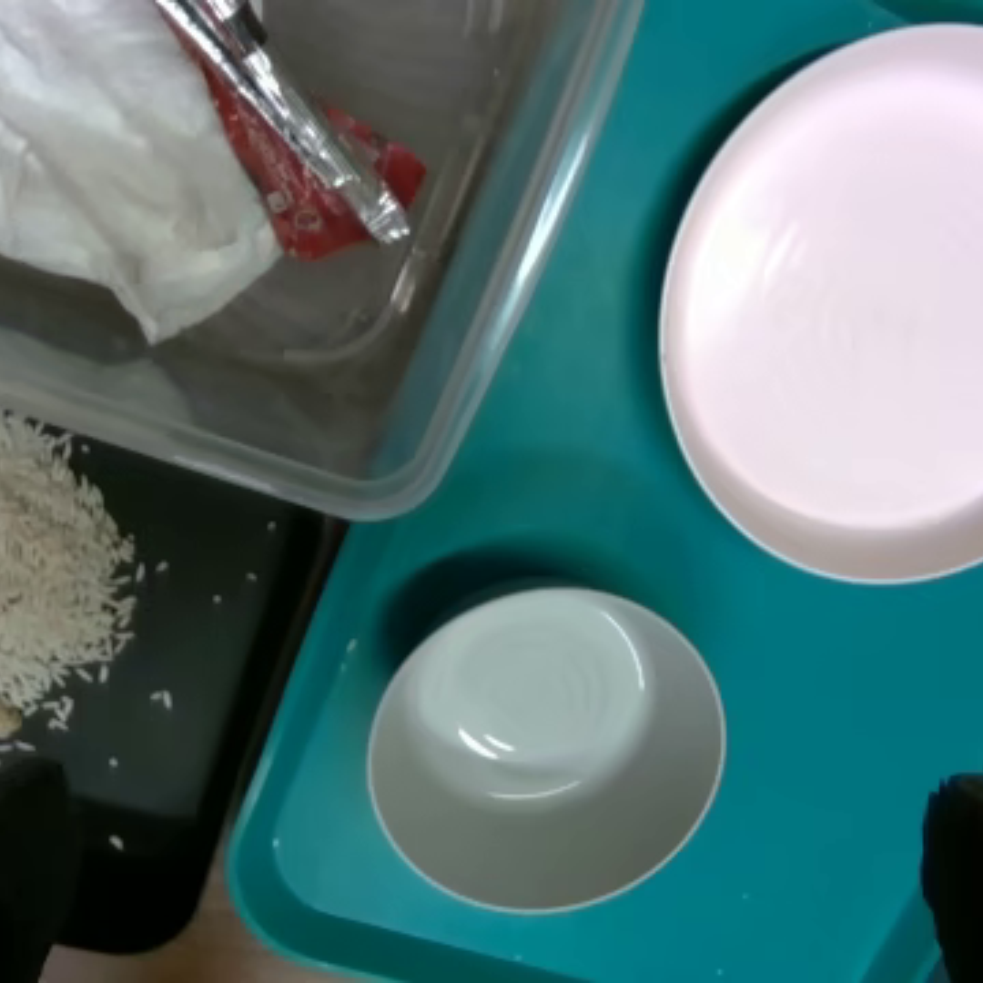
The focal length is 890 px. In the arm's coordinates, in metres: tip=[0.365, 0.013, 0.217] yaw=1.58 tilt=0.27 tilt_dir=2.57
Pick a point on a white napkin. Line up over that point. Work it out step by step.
White napkin: at (15, 110)
Going straight down, the gripper lands at: (407, 446)
Gap right in the image ≈ -0.106 m
Gap up in the image ≈ 0.099 m
Image right, in the arm's axes = (cos(yaw), sin(yaw)) = (cos(1.58), sin(1.58)) = (-0.009, 1.000)
Image up, in the arm's axes = (-sin(yaw), cos(yaw)) = (-1.000, -0.009)
Move = gap right × image right + gap up × image up = -0.106 × (-0.009, 1.000) + 0.099 × (-1.000, -0.009) = (-0.098, -0.107) m
Target = tip + move = (0.365, 0.013) + (-0.098, -0.107) = (0.267, -0.094) m
Distance to move = √((-0.098)² + (-0.107)²) = 0.145 m
Lined up already (within 0.02 m)? 0.145 ≥ 0.02, so no
